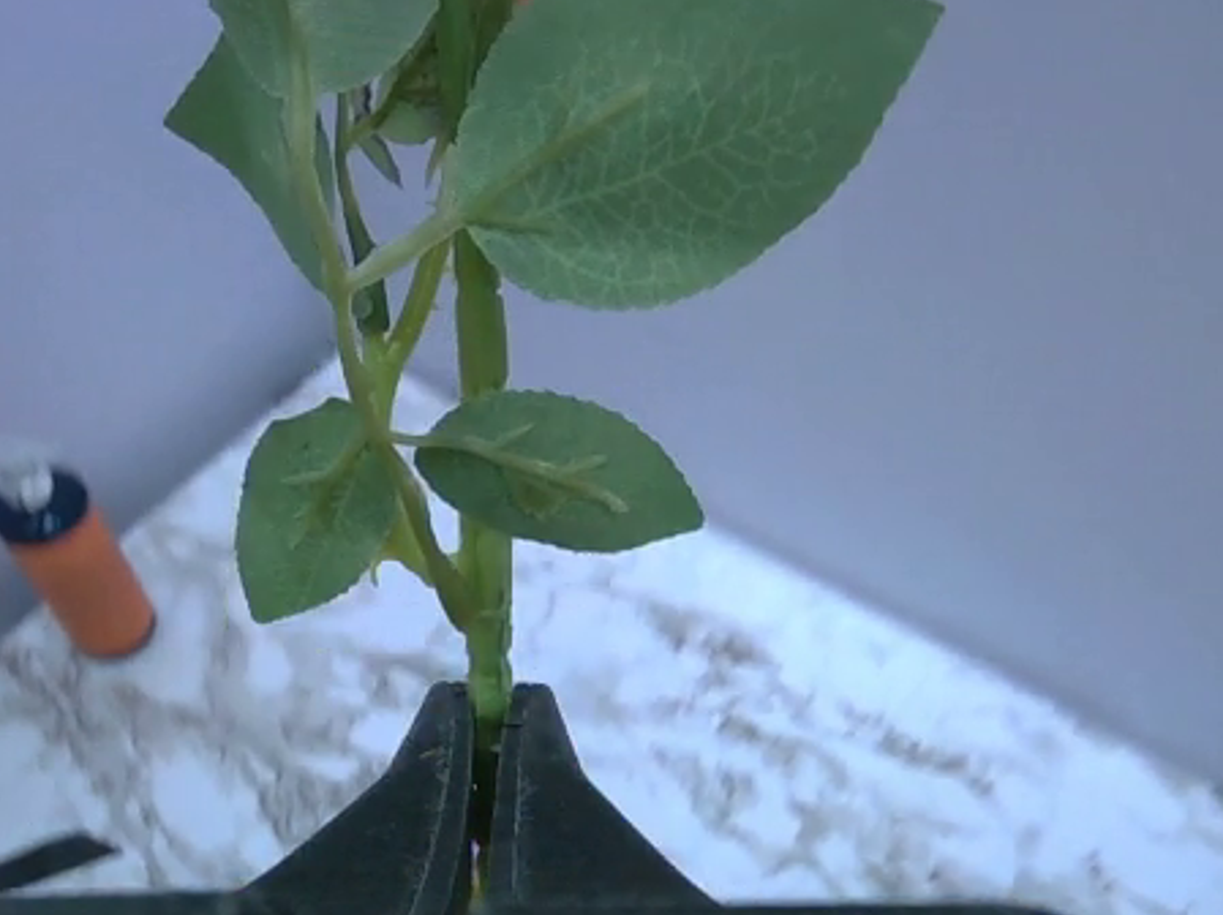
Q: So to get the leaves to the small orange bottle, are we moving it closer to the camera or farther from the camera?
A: farther
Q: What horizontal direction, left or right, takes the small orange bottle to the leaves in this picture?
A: right
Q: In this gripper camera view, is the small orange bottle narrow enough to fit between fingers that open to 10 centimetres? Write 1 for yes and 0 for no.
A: 1
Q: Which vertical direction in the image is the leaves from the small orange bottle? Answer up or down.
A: up
